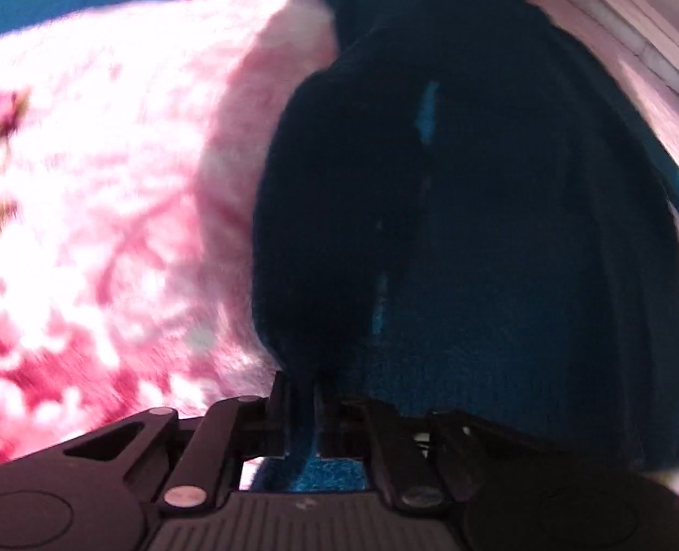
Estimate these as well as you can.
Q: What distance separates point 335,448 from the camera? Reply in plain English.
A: Point 335,448 sits about 99 millimeters away.
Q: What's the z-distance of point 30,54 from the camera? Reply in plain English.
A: It's roughly 207 millimeters from the lens.
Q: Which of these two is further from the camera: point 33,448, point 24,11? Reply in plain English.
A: Probably point 24,11.
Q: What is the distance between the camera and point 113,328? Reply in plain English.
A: It's about 171 millimeters away.
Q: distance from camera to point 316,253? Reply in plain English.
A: I'd estimate 184 millimeters.
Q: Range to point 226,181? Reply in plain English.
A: The depth is 218 millimeters.
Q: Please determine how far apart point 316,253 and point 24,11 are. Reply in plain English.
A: About 350 millimeters, straight-line.
